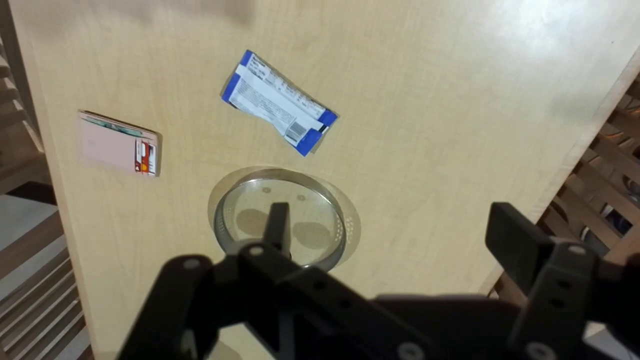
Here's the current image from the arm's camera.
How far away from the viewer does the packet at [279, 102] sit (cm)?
about 46.1 cm
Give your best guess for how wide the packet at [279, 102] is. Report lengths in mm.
about 57 mm
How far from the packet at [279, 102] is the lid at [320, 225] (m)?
about 0.213 m
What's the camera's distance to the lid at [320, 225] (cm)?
about 58.1 cm
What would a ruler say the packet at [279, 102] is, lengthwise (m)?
about 0.140 m
